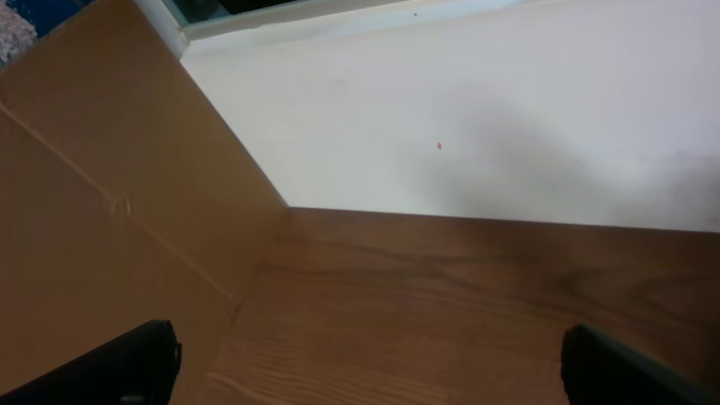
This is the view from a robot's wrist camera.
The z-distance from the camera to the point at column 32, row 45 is 0.415 m.
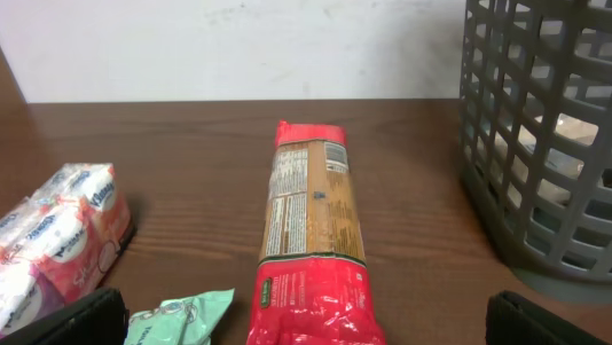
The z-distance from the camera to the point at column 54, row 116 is 0.604 m.
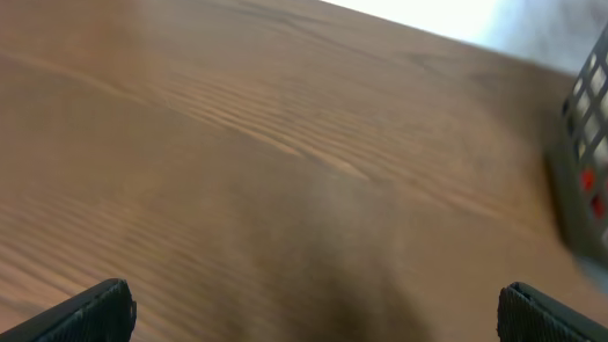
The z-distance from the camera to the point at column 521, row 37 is 0.531 m.
